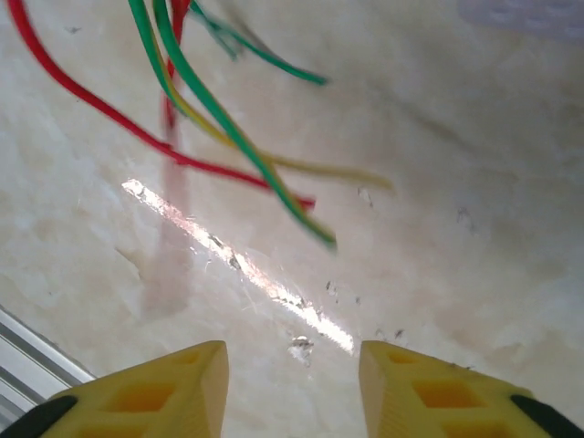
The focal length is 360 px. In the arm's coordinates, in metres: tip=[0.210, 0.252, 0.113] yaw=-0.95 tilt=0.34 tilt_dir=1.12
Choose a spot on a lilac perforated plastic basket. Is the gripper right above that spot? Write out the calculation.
Lilac perforated plastic basket: at (550, 18)
Spot straight below the gripper: (324, 258)
Error right in the picture ≈ 0.100 m
Error up in the picture ≈ 0.114 m
Picture right, in the arm's axes = (cos(yaw), sin(yaw)) = (cos(-0.95), sin(-0.95)) = (0.582, -0.813)
Picture up, in the arm's axes = (-sin(yaw), cos(yaw)) = (0.813, 0.582)
Move = error right × picture right + error up × picture up = 0.100 × (0.582, -0.813) + 0.114 × (0.813, 0.582) = (0.151, -0.015) m
New position = tip + move = (0.210, 0.252) + (0.151, -0.015) = (0.361, 0.237) m
Length of the move = √(0.151² + (-0.015)²) = 0.152 m
Lined up (within 0.02 m)? 0.152 ≥ 0.02, so no
